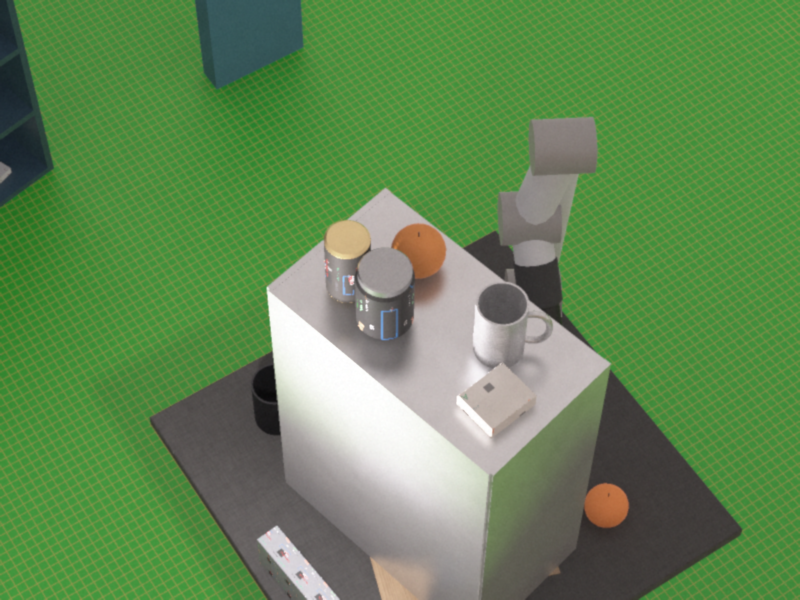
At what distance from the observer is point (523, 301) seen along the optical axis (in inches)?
104.77

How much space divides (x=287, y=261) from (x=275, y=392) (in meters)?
1.223

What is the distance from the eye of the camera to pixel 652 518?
10.682ft

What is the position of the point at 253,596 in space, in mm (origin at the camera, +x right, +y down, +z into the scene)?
(-312, 632, 4094)

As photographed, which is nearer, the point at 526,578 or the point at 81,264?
the point at 526,578

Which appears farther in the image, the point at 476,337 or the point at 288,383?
the point at 288,383

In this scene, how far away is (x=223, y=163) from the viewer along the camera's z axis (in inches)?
185.82

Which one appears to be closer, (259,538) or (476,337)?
(476,337)

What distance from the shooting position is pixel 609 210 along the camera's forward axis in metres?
4.650

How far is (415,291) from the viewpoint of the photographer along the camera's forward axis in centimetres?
278.5

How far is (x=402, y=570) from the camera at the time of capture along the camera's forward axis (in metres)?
3.137

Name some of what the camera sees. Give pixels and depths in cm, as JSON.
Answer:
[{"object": "mug", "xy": [504, 324], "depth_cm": 262.1}, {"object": "box", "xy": [496, 400], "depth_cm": 265.6}]

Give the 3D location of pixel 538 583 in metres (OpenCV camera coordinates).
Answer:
(0.229, 0.469, 3.177)

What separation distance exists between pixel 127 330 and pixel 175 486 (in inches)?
16.84

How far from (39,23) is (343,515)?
2244 mm

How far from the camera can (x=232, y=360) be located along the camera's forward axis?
441.3cm

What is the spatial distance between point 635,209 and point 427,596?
5.766 ft

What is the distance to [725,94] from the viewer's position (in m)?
4.847
